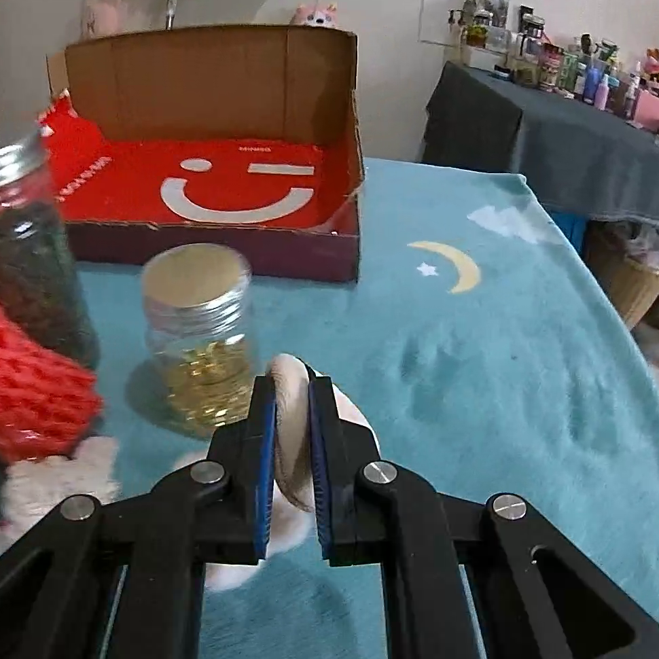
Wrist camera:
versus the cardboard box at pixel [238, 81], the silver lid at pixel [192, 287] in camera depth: closer
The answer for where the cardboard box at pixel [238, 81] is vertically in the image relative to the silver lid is up.
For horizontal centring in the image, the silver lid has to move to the right.
